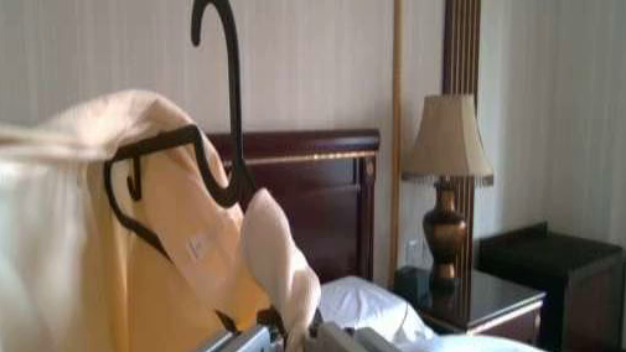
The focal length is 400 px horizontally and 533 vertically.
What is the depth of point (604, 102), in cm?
262.0
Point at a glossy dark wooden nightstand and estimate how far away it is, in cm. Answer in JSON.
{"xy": [501, 308], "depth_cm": 182.3}
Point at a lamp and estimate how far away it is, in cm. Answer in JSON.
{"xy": [446, 153], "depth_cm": 190.4}
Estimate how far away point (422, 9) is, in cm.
219.9
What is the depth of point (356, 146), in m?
1.947
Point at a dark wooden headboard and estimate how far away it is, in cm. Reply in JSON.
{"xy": [320, 172], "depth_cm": 187.1}
